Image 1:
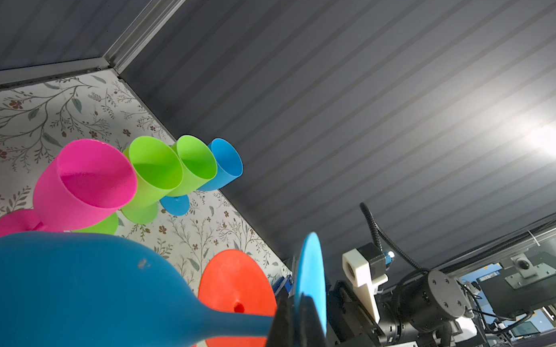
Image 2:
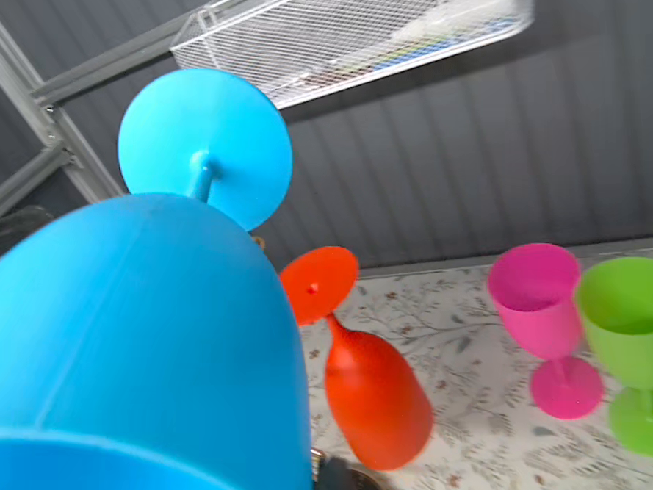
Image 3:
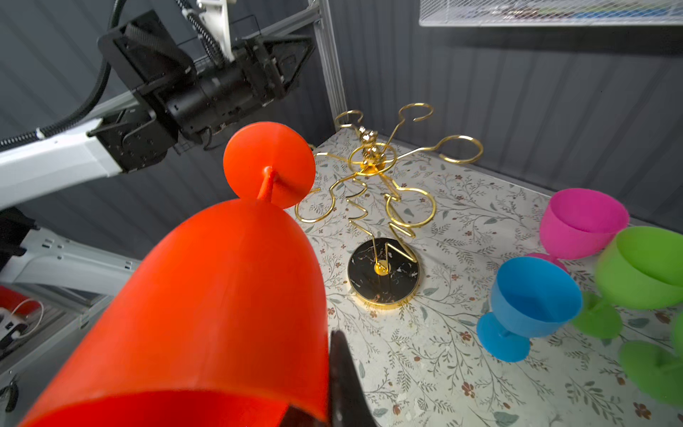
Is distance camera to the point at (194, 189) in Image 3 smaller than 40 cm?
No
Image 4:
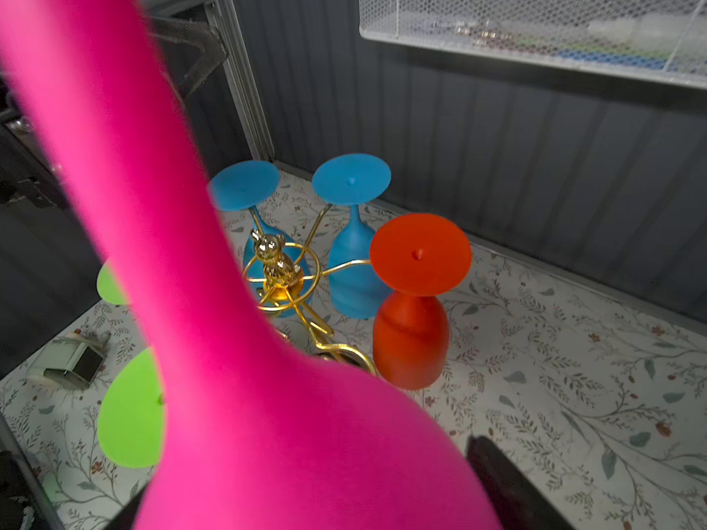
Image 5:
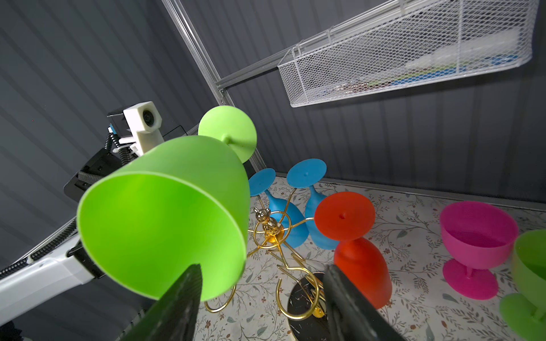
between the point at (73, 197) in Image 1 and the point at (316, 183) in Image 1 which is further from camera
Farther: the point at (316, 183) in Image 1
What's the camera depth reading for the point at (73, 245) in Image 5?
Around 28.1 cm.
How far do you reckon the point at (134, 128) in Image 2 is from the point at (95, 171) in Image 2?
Roughly 83.1 cm in a straight line.
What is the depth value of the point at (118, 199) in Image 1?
34.4 cm from the camera.
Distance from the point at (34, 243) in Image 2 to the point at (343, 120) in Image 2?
I'd say 65.6 cm.
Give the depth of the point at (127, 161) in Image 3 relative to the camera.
That's 31.3 cm.
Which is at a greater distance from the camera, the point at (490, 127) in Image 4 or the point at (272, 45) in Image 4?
The more distant is the point at (272, 45) in Image 4.
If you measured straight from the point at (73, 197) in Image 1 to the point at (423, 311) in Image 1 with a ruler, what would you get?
Around 42.6 cm, point to point.
